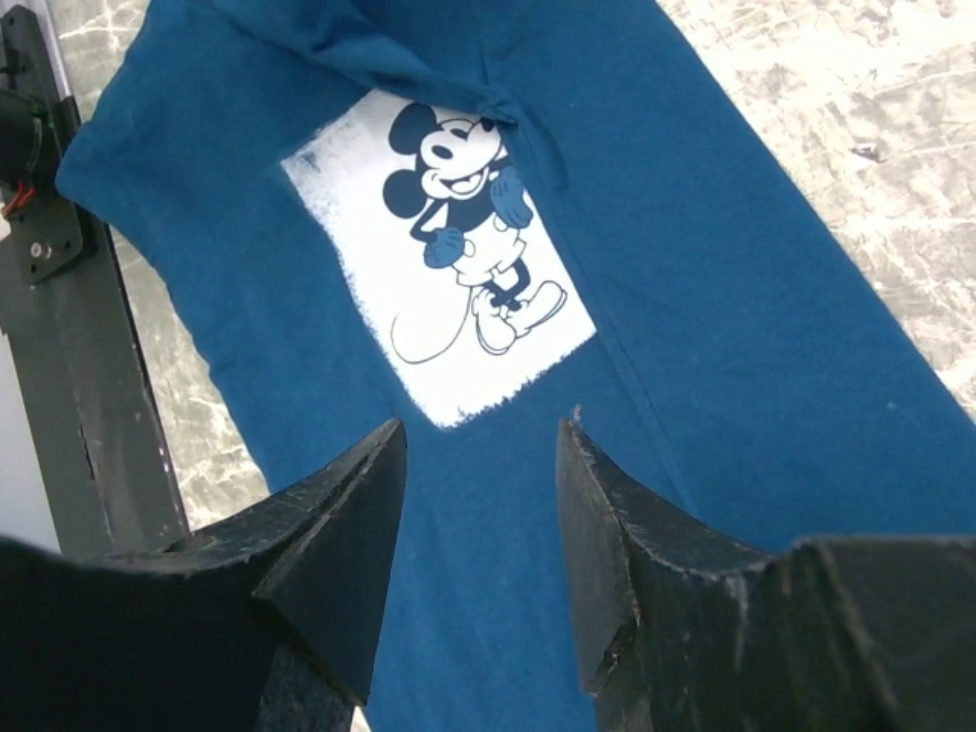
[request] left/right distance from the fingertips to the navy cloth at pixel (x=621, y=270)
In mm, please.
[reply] Right: 59mm
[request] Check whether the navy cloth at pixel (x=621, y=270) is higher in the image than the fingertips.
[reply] Yes
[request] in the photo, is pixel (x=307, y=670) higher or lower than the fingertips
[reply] Lower
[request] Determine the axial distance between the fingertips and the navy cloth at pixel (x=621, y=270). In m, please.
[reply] Approx. 0.127m
